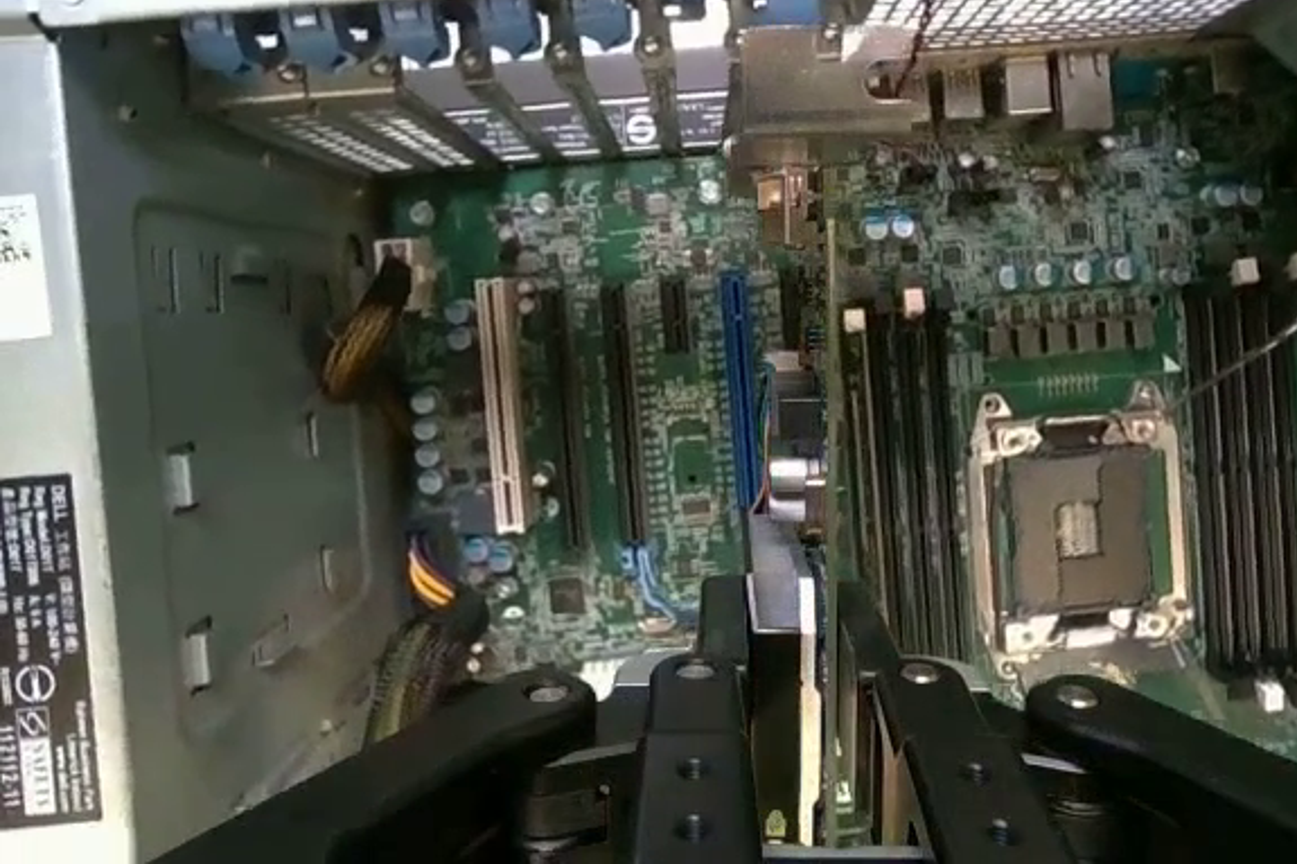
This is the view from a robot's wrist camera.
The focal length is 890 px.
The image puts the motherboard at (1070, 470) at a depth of 31.1 cm.
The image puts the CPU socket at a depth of 31.2 cm.
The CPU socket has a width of 7.6 cm.
